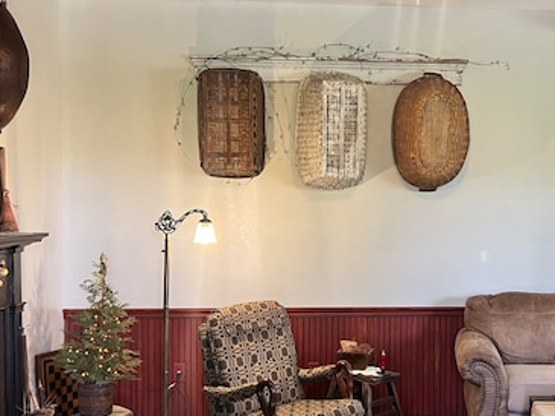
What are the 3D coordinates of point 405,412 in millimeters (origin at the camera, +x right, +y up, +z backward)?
(914, -1466, -4825)

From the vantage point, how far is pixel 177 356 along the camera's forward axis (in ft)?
16.0

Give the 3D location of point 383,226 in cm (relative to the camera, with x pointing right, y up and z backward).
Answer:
(76, -14, -485)

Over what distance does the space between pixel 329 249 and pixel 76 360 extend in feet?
5.91

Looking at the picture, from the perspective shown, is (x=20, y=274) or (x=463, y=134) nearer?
(x=20, y=274)

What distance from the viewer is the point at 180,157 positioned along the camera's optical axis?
4882 mm

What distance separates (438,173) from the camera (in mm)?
4696

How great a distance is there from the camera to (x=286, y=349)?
4224 millimetres

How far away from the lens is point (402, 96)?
479cm

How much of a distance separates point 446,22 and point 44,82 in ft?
8.94

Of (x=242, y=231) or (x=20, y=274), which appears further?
(x=242, y=231)

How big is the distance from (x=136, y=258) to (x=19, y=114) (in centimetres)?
125

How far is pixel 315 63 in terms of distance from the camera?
192 inches

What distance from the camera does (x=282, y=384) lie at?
4089 millimetres

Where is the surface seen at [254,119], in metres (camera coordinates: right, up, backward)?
(-0.15, 0.60, -4.73)

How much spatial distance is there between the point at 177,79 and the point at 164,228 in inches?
48.4

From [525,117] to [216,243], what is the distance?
2375mm

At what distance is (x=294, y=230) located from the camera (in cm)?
486

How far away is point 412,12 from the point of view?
4.85 metres

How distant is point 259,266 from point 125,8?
1.98 metres

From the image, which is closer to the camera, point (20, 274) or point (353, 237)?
point (20, 274)
